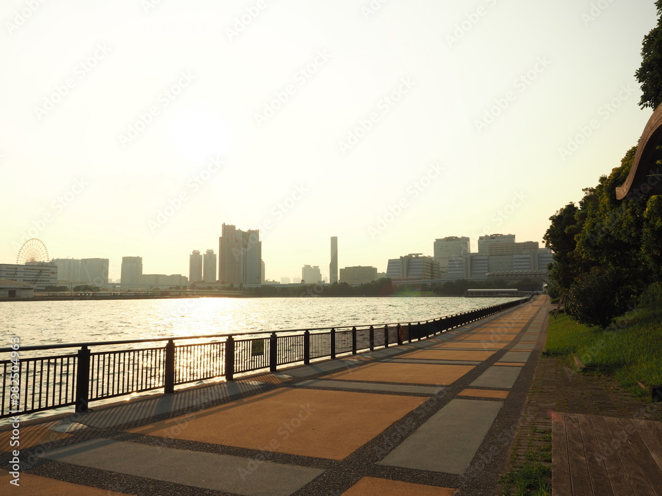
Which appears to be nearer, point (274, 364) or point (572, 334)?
point (274, 364)

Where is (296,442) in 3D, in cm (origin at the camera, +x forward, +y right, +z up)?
(660, -50, -278)

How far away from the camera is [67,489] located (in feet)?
16.0

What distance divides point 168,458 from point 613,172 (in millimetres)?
19512

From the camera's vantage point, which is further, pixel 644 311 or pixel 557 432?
pixel 644 311

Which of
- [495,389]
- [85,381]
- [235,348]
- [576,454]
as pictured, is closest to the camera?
[576,454]

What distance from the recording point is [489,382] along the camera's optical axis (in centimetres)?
1155

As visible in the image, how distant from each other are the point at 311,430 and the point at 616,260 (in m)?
17.3

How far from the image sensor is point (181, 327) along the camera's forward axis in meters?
66.9

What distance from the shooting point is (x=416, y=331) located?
81.1 ft

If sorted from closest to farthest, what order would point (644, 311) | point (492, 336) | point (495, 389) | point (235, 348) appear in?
point (495, 389) < point (235, 348) < point (644, 311) < point (492, 336)

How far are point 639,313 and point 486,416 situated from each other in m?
15.9

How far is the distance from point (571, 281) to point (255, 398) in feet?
124

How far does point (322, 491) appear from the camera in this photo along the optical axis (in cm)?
486

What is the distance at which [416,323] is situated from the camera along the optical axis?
26047 millimetres

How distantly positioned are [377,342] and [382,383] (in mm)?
10291

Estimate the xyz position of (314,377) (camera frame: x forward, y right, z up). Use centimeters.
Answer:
(1234, -45, -348)

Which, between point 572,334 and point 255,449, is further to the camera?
point 572,334

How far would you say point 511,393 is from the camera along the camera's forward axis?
33.2 feet

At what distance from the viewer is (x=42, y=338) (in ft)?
151

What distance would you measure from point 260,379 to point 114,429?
16.5 feet

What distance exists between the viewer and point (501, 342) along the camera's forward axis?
22875 millimetres

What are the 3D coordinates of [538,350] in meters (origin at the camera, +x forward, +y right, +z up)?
(19.16, 8.63, -4.25)
